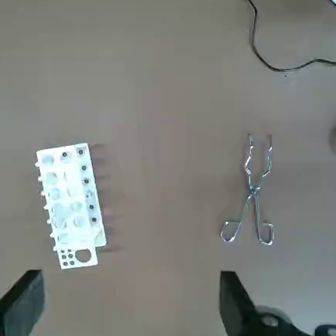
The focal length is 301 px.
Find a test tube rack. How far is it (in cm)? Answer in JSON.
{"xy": [72, 207], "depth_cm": 53.9}
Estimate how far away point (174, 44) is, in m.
0.569
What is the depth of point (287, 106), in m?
0.582
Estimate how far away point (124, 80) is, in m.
0.585
